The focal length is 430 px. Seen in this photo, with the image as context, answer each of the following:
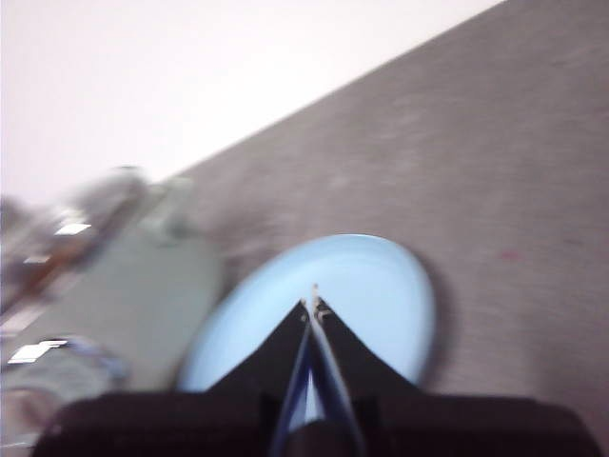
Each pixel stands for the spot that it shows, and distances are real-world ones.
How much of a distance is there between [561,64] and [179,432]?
0.489m

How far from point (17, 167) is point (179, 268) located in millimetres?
932

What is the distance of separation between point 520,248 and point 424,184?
13.1cm

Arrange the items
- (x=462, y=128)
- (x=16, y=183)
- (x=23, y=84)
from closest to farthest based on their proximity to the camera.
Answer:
(x=462, y=128) → (x=23, y=84) → (x=16, y=183)

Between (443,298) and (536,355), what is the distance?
7.0 cm

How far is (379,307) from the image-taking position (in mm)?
305

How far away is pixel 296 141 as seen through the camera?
0.685m

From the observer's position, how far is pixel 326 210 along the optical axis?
0.461 metres

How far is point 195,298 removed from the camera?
369mm

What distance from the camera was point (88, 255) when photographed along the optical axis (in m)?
0.315

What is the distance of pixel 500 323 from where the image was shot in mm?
249

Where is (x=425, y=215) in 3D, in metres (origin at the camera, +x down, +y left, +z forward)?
(-0.010, -0.096, 0.362)

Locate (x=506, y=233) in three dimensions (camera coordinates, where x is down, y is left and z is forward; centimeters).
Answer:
(0.5, -13.5, 29.8)

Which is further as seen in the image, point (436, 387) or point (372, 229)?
point (372, 229)

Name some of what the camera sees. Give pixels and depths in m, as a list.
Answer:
- plate (366, 295): 0.320 m

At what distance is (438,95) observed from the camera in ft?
1.719

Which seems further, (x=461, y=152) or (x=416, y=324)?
(x=461, y=152)

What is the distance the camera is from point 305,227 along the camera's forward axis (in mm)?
461
